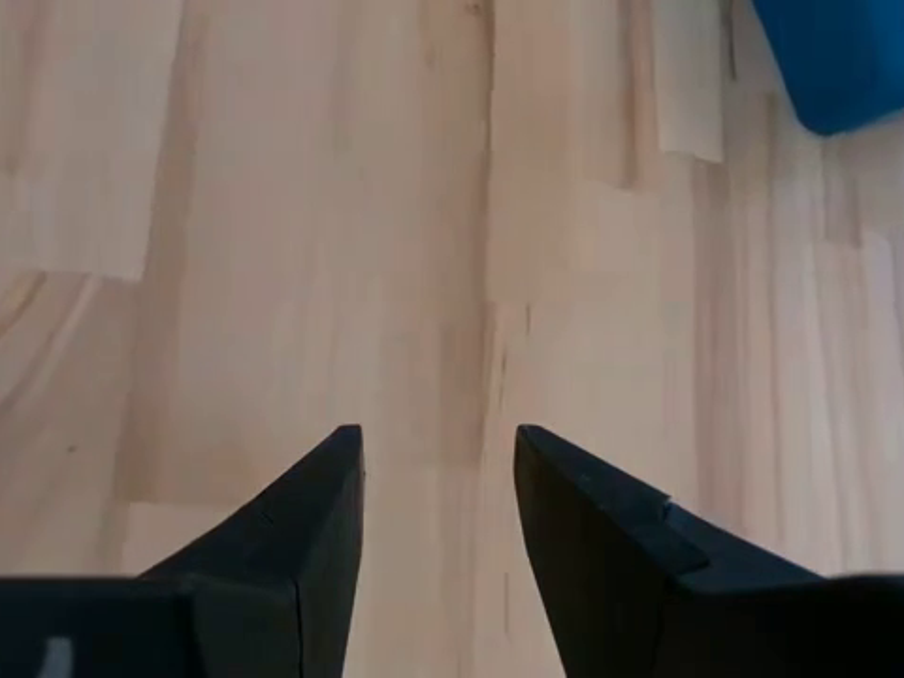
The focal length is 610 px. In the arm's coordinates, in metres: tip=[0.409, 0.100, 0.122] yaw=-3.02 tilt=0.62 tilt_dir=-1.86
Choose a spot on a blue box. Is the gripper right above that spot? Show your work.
Blue box: pixel (865, 74)
Where the gripper would land: (323, 456)
Error right in the picture ~ 0.268 m
Error up in the picture ~ 0.194 m
Picture right, in the arm's axes = (cos(yaw), sin(yaw)) = (cos(-3.02), sin(-3.02)) = (-0.993, -0.121)
Picture up, in the arm's axes = (-sin(yaw), cos(yaw)) = (0.121, -0.993)
Move = error right * picture right + error up * picture up = 0.268 * (-0.993, -0.121) + 0.194 * (0.121, -0.993) = (-0.243, -0.225) m
New position = tip + move = (0.409, 0.100) + (-0.243, -0.225) = (0.166, -0.125) m
Distance to move = sqrt((-0.243)**2 + (-0.225)**2) = 0.331 m
Lined up (within 0.02 m)? 0.331 >= 0.02, so no
